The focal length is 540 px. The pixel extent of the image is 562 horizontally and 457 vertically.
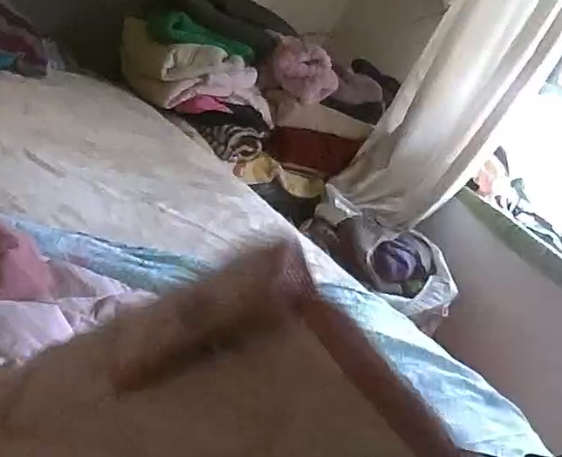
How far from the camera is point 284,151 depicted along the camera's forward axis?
1.846 metres

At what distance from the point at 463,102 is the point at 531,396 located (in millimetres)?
1095

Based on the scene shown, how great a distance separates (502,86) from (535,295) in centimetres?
76.4

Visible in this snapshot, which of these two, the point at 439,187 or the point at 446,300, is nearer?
the point at 446,300

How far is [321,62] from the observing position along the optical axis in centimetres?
178.8

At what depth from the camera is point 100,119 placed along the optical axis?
1.149 meters

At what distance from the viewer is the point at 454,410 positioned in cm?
59.7

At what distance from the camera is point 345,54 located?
2.601 m

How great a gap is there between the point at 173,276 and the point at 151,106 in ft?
4.038

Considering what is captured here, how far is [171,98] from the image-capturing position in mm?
1617

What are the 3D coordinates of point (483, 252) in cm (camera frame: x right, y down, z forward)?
(76.6, 6.7, 194.0)

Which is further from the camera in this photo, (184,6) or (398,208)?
(398,208)

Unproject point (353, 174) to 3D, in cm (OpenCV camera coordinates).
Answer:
(27.0, -20.5, 199.8)

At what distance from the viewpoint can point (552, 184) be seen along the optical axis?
88.80 inches

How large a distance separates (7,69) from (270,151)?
905mm

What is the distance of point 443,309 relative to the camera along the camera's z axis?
5.489 ft

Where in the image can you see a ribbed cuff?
[383, 385]

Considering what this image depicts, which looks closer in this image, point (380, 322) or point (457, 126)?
point (380, 322)
